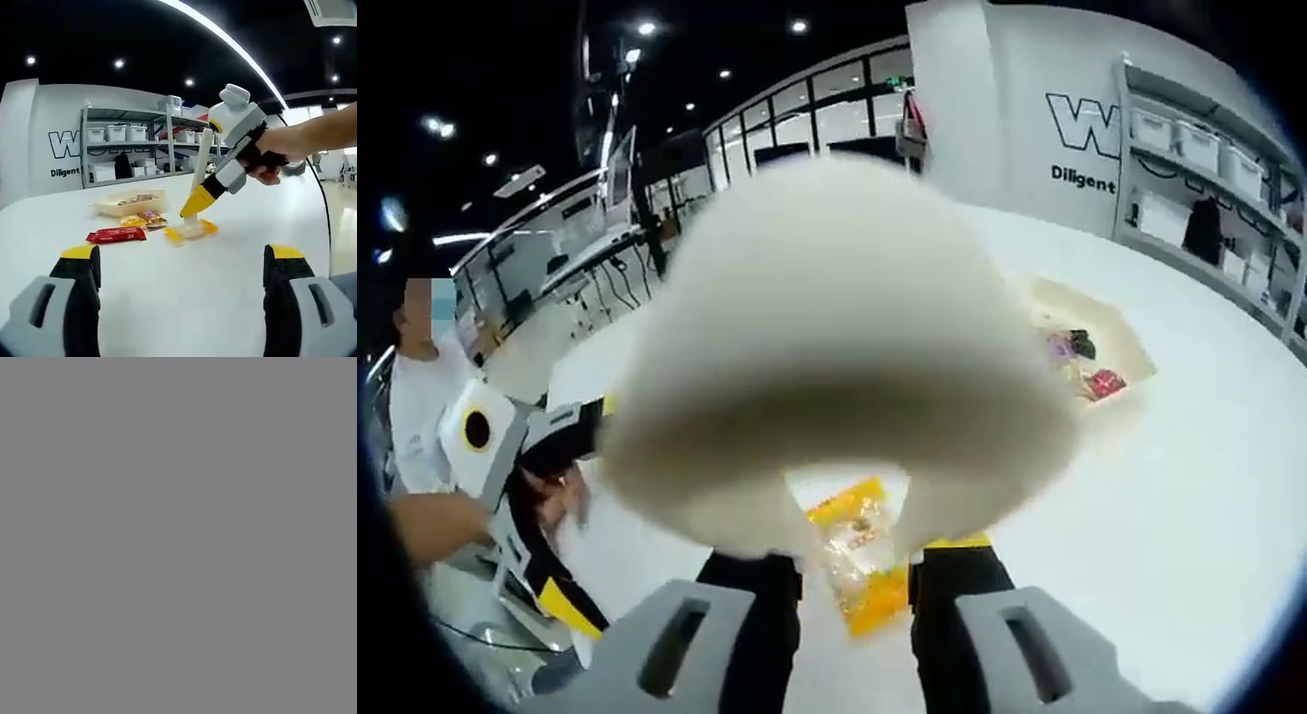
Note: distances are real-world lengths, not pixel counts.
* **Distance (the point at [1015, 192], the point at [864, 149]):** 1.41 m
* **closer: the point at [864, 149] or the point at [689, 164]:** The point at [689, 164]
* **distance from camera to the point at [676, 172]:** 1.81 m
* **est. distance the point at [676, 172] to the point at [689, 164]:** 0.12 m
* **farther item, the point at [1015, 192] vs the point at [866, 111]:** The point at [866, 111]
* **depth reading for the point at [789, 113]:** 3.25 m
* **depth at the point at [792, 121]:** 3.30 m
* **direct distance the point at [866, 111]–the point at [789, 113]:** 1.45 m
